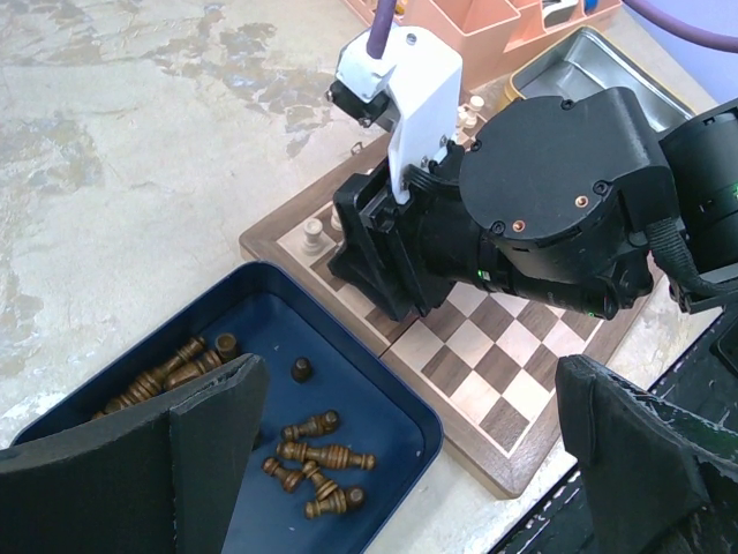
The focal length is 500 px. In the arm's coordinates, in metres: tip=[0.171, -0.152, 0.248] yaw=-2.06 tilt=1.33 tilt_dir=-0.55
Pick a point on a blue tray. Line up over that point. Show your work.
Blue tray: at (254, 306)
Where the gripper would land: (340, 466)
Error right in the image ≈ -0.076 m
Error up in the image ≈ 0.113 m
Image right, in the arm's axes = (cos(yaw), sin(yaw)) = (cos(-2.06), sin(-2.06)) = (-0.470, -0.883)
Image up, in the arm's axes = (-sin(yaw), cos(yaw)) = (0.883, -0.470)
Move = error right × image right + error up × image up = -0.076 × (-0.470, -0.883) + 0.113 × (0.883, -0.470) = (0.135, 0.014) m
Goal = tip + move = (0.171, -0.152) + (0.135, 0.014) = (0.306, -0.138) m
Length of the move = √(0.135² + 0.014²) = 0.136 m
Lined up already (within 0.02 m)? 0.136 ≥ 0.02, so no
